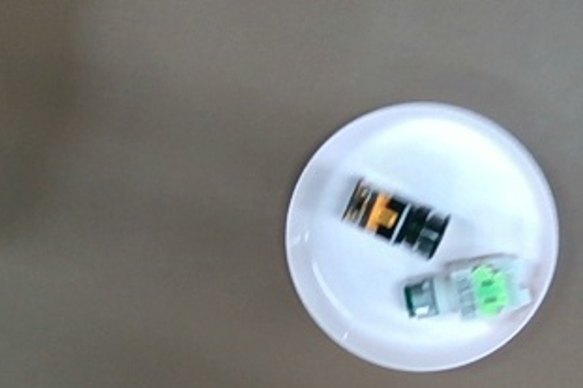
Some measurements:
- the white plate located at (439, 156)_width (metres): 0.18
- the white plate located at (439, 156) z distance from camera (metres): 0.49
